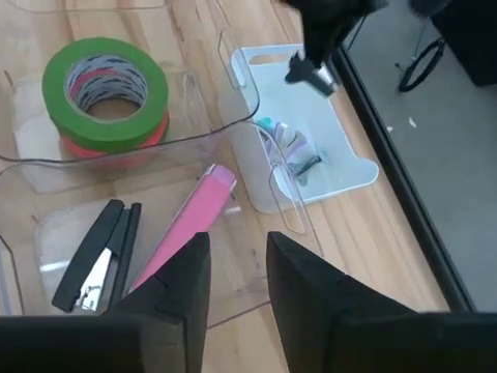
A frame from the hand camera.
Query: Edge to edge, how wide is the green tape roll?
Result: Something like 119 millimeters.
